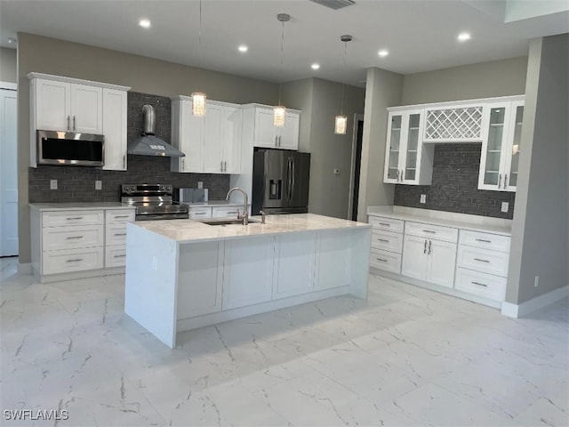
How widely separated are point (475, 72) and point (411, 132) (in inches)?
42.0

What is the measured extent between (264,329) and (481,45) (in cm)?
386

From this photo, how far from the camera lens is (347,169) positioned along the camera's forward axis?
7.45m

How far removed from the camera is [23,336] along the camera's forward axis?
3.49 meters

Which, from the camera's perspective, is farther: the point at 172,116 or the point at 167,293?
the point at 172,116

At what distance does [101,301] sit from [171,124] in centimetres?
286

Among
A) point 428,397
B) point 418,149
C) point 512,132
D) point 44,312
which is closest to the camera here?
point 428,397

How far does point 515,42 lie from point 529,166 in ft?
4.45

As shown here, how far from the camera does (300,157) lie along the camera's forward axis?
666cm

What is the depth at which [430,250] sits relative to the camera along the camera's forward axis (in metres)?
5.42

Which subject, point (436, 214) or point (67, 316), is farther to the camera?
point (436, 214)

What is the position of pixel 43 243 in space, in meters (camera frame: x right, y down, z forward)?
(-2.70, 0.33, 4.84)

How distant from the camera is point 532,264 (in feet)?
15.5

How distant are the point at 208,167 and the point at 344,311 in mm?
3110

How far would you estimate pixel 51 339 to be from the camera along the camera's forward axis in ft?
11.4

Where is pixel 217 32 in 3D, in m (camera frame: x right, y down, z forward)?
(-0.74, -1.98, 4.75)

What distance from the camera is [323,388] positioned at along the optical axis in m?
2.91

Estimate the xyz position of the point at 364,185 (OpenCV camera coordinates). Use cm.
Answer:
(114, -40, 615)

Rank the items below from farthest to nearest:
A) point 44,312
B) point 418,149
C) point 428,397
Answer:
point 418,149, point 44,312, point 428,397

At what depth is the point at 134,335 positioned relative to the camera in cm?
360

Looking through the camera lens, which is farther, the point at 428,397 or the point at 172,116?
the point at 172,116

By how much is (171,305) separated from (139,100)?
3604 millimetres

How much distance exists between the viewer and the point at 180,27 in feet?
15.1
